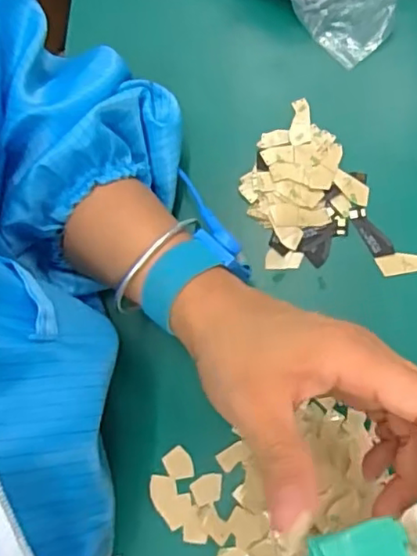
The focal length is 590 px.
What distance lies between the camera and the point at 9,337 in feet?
0.740

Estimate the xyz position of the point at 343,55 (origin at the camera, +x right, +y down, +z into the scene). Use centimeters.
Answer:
(9.2, -15.3, 38.1)

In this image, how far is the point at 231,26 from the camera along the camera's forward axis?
408 mm

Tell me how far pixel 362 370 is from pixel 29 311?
0.420 feet

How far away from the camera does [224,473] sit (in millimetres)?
349

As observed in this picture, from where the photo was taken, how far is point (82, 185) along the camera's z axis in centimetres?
31.4

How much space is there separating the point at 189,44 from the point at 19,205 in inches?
8.17

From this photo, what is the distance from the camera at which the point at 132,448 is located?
14.08 inches

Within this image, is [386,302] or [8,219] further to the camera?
[386,302]

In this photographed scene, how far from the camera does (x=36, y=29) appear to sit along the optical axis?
1.054 ft

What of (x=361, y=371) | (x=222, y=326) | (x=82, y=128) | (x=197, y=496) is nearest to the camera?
(x=361, y=371)

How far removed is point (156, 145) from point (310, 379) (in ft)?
0.559

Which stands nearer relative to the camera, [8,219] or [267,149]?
[8,219]

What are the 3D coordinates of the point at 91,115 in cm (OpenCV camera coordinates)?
(-5.8, -8.3, 30.1)

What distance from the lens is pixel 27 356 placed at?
22.8cm

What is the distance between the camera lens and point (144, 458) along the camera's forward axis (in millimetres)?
356

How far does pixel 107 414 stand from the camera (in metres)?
0.361

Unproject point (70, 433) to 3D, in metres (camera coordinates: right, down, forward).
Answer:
(-0.048, 0.054, 0.233)

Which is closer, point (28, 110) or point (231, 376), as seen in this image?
point (231, 376)

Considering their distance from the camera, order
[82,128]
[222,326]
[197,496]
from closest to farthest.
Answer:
[222,326] < [82,128] < [197,496]

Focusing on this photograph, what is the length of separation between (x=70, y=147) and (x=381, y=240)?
0.188 metres

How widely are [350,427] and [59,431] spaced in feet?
0.572

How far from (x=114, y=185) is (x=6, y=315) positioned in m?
0.109
